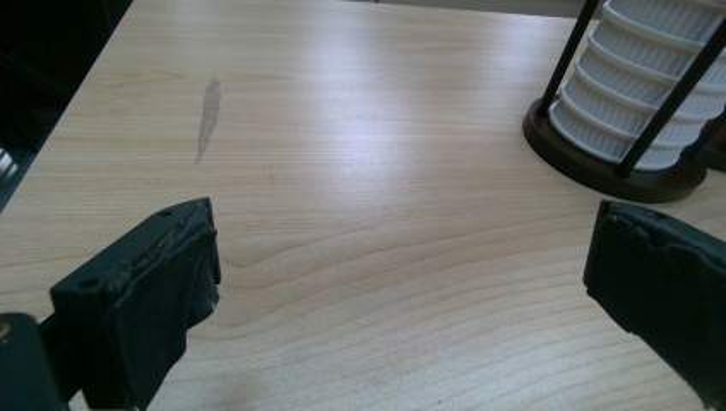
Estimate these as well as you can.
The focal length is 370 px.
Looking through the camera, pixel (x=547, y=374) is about 127 mm away.
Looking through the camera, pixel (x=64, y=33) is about 1015 mm away.
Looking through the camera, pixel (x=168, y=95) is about 224 mm away.
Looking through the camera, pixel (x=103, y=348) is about 55 mm away.
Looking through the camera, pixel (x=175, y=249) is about 70 mm away.
